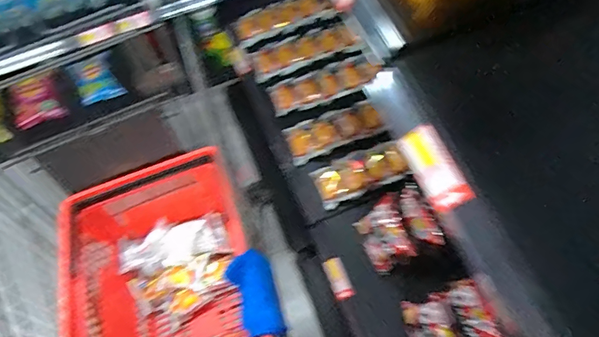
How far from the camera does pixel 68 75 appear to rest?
1476mm

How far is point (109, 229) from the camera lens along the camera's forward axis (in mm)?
869

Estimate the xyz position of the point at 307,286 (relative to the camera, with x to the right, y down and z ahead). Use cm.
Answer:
(2.6, 36.8, 132.4)

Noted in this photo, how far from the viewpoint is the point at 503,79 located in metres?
0.519

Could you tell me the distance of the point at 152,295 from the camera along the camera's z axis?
2.955 feet

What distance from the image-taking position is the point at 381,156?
1.072 m

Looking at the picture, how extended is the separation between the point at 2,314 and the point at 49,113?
3.170 feet

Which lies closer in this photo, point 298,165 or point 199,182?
point 199,182

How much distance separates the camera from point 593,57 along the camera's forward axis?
1.576 feet

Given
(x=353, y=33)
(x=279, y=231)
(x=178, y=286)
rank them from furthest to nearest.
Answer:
1. (x=279, y=231)
2. (x=353, y=33)
3. (x=178, y=286)

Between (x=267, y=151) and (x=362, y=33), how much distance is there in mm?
483

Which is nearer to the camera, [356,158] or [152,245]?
[152,245]

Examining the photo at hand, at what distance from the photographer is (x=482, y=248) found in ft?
1.844

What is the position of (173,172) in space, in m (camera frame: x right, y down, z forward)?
(-0.252, 0.008, 0.846)

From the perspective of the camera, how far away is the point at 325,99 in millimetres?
1137

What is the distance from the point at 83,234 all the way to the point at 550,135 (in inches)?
32.57

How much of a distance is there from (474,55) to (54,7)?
1272 mm

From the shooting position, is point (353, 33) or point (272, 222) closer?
point (353, 33)

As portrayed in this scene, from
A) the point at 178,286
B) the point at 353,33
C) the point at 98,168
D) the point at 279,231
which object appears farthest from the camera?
the point at 279,231

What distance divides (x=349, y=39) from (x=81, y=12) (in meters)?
0.854

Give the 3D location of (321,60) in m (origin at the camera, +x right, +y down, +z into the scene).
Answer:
(0.061, -0.302, 1.189)

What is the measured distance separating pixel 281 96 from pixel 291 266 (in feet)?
1.803

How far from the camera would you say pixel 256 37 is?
122.1 cm
